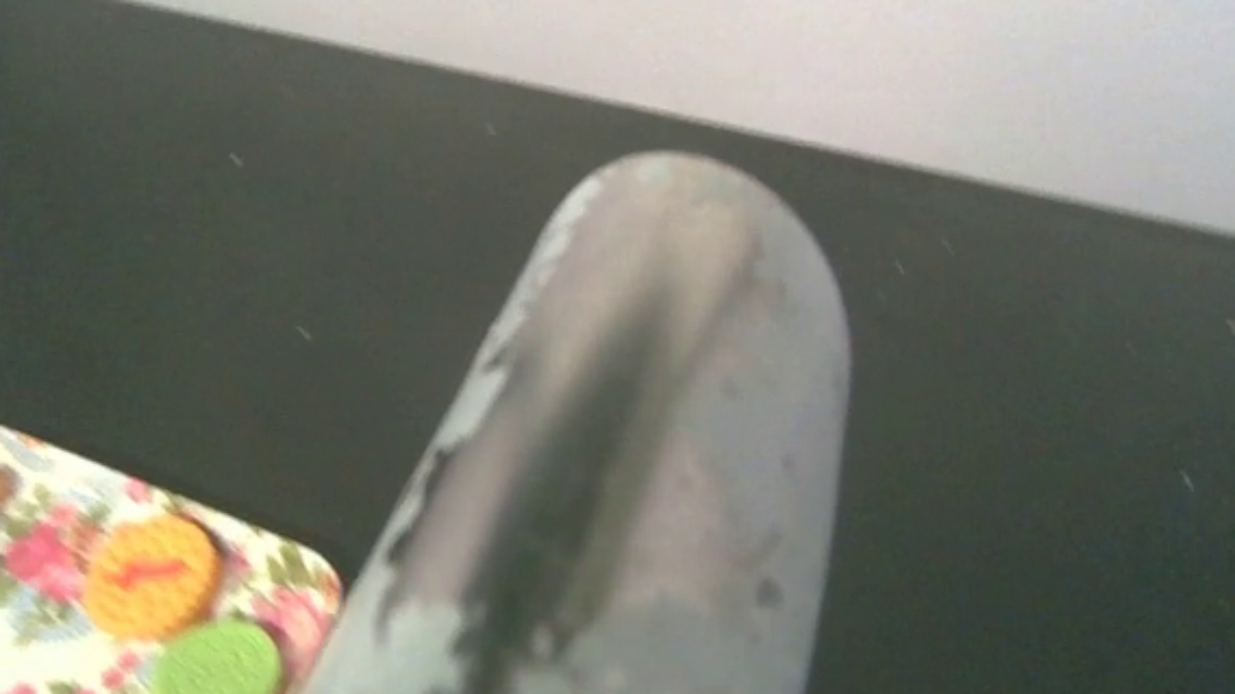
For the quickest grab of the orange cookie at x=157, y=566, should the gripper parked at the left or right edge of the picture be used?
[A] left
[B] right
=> A
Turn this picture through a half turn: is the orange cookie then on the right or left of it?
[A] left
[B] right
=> B
